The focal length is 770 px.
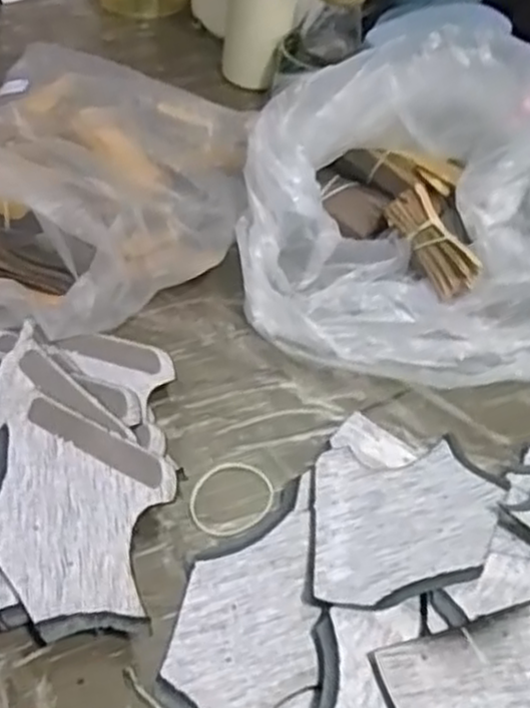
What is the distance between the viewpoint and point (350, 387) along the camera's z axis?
0.533 meters

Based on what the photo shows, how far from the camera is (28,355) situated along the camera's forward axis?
46.3 centimetres

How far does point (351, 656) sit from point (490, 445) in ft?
0.592

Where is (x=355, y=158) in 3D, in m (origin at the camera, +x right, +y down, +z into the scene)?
(0.071, -0.161, 0.638)

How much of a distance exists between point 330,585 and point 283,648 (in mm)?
40

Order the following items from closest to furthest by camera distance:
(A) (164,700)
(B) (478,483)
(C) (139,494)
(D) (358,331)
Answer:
(A) (164,700) → (C) (139,494) → (B) (478,483) → (D) (358,331)

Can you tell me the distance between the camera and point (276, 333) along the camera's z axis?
0.542 metres

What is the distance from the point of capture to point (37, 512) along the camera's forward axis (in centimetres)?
41.3

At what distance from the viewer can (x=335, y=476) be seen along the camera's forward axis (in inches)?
18.61

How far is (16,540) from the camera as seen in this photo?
40.2cm

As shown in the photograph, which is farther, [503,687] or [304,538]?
[304,538]

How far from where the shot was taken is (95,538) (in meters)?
0.413

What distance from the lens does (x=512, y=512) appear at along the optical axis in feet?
1.504

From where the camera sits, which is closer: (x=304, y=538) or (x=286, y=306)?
(x=304, y=538)

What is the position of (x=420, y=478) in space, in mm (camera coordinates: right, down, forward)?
(91, 74, 482)

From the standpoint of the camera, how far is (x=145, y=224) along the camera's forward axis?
0.530 meters

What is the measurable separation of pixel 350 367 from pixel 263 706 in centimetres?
22.9

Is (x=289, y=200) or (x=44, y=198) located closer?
(x=44, y=198)

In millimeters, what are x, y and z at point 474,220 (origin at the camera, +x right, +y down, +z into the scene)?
(157, -104, 608)

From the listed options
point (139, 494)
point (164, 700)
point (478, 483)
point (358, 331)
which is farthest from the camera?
point (358, 331)

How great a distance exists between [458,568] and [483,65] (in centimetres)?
32.8

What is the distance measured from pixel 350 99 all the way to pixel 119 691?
401 mm

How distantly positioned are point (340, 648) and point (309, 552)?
2.15 inches
